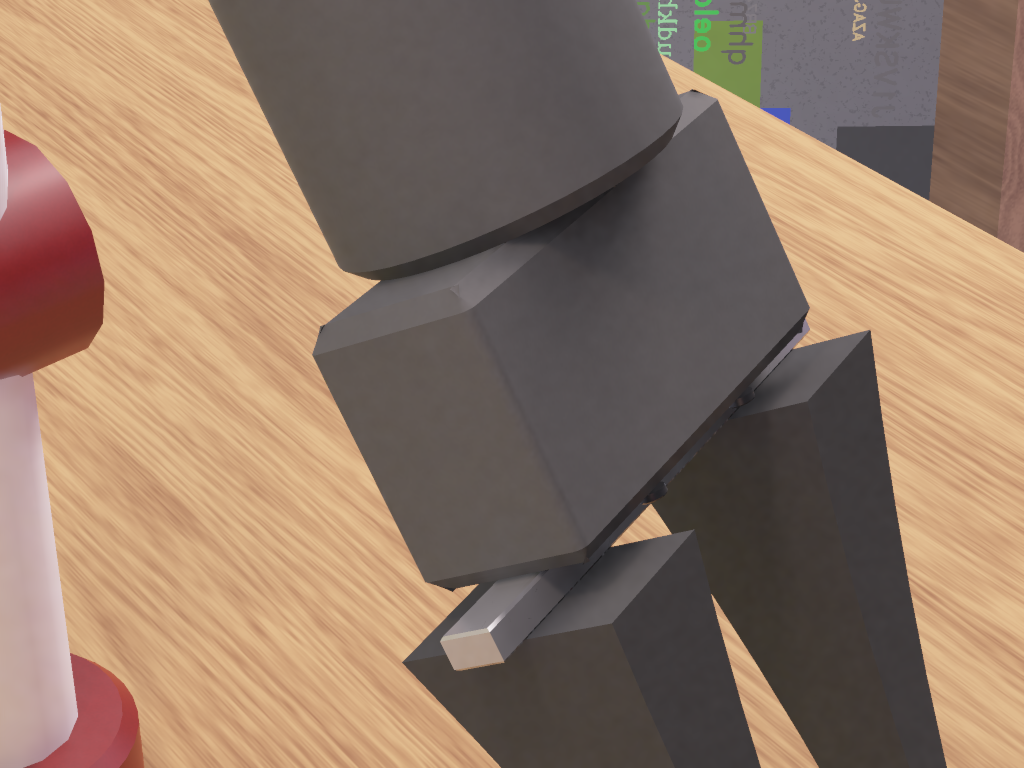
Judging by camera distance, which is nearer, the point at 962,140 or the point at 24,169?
the point at 24,169

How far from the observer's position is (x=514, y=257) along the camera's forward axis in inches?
15.25

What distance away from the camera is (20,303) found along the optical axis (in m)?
0.618

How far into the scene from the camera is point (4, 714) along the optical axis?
67.5 centimetres

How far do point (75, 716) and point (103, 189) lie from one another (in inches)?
15.48

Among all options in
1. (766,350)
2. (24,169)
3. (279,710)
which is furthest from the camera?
(279,710)

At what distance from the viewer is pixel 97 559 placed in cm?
82.9

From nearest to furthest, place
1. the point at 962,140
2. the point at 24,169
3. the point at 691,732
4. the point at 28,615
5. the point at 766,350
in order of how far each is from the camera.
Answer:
1. the point at 691,732
2. the point at 766,350
3. the point at 24,169
4. the point at 28,615
5. the point at 962,140

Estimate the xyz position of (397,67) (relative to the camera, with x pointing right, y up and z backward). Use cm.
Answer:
(-1.7, 4.7, -38.0)

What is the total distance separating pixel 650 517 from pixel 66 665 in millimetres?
227

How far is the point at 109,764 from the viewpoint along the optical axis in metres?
0.690

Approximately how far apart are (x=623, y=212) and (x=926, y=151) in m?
2.379

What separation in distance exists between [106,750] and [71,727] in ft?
0.045

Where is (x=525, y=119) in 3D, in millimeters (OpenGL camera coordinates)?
(2, 39, -383)

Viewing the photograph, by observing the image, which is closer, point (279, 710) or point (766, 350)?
point (766, 350)

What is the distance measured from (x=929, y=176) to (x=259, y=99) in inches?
94.89

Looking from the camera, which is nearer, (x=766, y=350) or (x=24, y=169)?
(x=766, y=350)

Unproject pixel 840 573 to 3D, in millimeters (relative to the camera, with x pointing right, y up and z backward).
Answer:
(57, -33, -446)

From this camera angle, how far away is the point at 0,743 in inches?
26.73

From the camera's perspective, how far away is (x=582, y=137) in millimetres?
387

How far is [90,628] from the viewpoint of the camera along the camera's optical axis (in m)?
0.797

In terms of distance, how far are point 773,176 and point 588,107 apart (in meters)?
0.674

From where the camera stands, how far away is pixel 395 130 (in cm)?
38.4
